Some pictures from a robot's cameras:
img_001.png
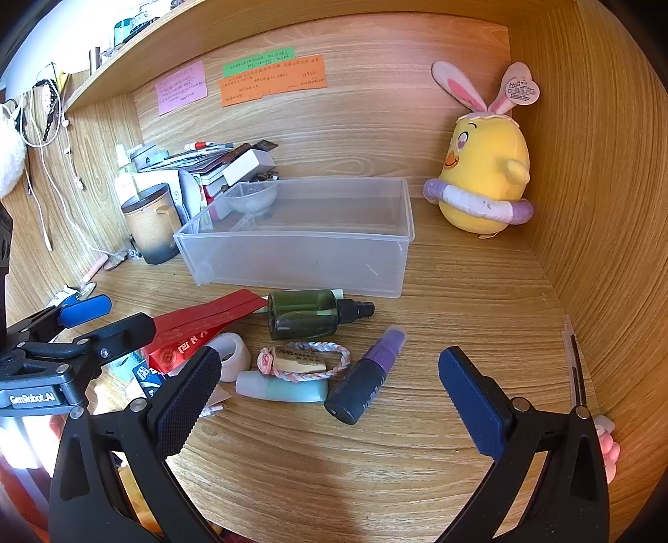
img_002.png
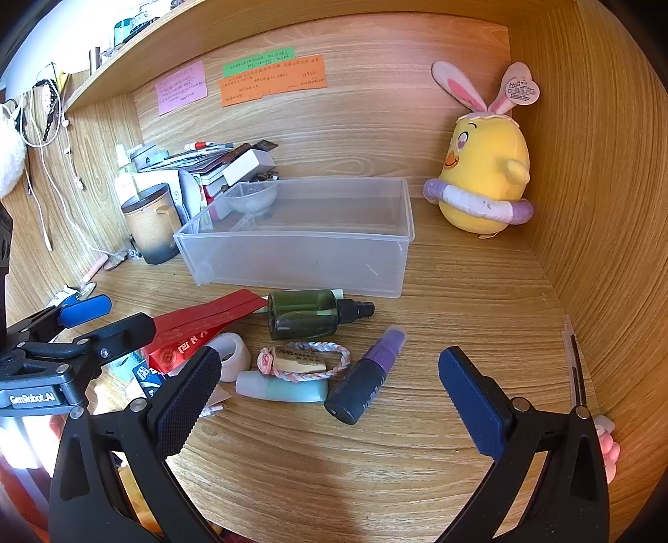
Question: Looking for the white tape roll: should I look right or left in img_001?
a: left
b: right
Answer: a: left

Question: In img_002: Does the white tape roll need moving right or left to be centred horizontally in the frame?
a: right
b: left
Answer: a: right

